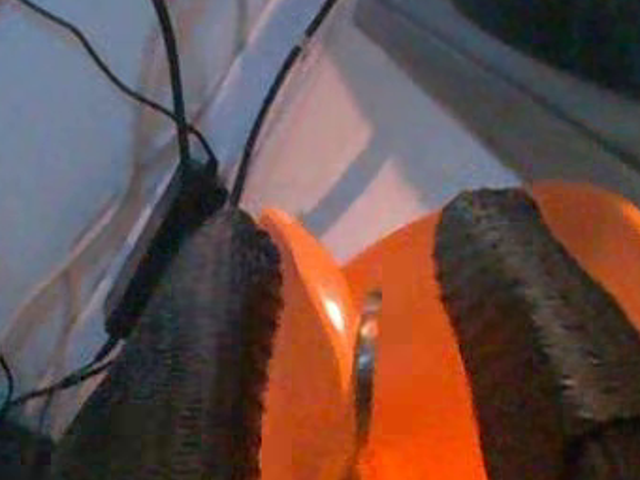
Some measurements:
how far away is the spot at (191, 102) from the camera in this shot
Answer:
20.7 inches.
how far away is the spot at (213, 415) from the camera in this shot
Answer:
2.6 inches.
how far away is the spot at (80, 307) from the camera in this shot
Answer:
22.8 inches.
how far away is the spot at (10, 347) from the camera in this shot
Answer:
22.9 inches.
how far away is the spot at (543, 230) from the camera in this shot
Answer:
3.5 inches.
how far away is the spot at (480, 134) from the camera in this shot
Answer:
10.5 inches.
